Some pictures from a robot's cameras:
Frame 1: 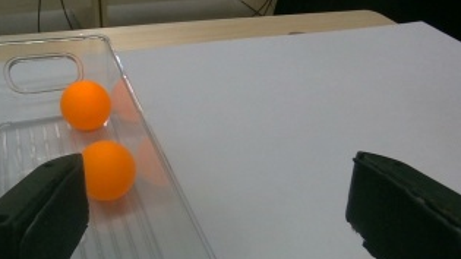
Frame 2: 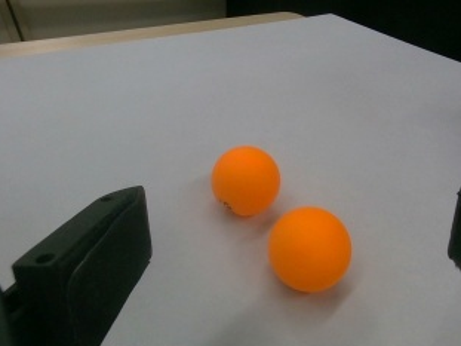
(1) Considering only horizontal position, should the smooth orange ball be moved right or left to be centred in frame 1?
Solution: right
